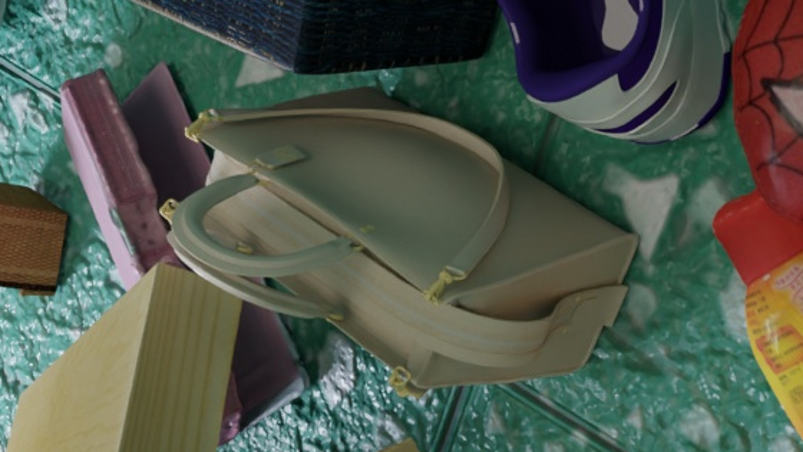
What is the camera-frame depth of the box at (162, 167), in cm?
81.1
